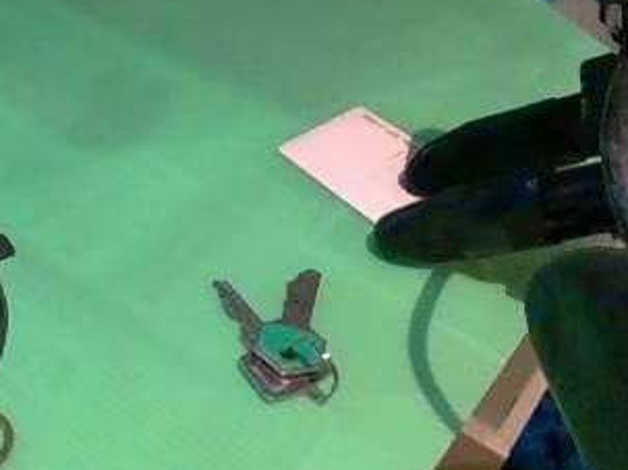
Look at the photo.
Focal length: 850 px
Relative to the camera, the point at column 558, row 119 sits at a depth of 314 mm.
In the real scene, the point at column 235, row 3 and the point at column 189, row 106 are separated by 95 mm, point to point.
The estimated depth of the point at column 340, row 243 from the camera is 323 mm.
